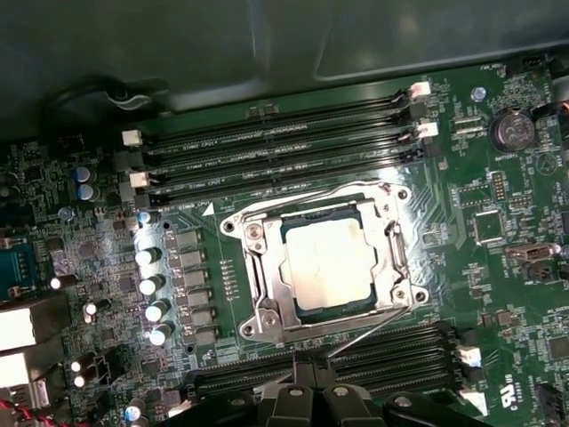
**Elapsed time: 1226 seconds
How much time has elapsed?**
The elapsed time is 1226 seconds.

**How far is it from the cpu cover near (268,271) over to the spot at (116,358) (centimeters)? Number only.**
9.1

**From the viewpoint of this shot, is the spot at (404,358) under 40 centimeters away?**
yes

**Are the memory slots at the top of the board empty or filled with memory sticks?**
Empty

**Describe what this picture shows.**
A green computer motherboard is seen from above, with a processor in a metal socket frame, memory slots on either side of it, and part of a black gripper at the bottom edge.

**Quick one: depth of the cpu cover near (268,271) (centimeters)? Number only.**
18.1

